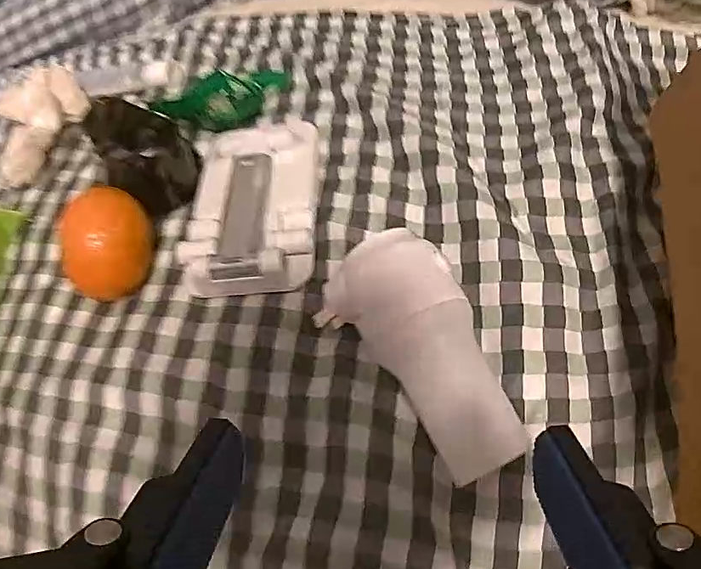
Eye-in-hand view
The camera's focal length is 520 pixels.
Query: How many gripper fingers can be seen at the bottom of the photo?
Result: Two fingers
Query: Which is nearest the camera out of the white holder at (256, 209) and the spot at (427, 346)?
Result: the spot at (427, 346)
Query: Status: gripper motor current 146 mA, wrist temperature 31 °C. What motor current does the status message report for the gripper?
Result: 146 mA
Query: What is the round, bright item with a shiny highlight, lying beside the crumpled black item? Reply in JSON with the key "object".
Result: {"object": "orange"}
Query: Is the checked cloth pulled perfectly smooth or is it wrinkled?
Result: The checked cloth is wrinkled.
